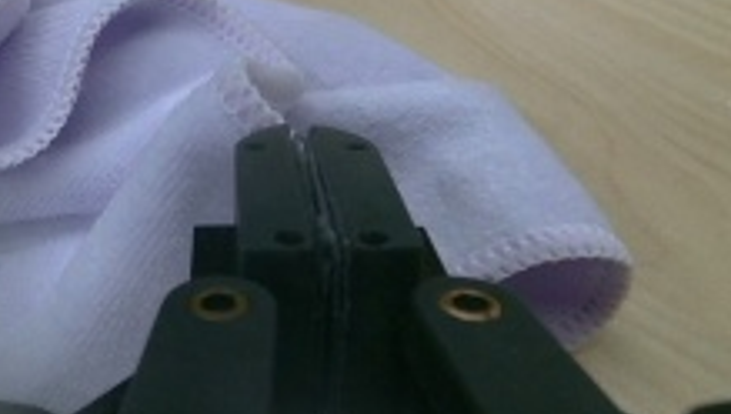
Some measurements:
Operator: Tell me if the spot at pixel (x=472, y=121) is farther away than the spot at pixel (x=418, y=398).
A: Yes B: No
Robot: A
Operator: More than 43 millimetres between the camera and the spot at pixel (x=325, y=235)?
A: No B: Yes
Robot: B
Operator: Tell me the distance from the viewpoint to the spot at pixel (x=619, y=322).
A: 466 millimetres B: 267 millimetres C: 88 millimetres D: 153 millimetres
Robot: D
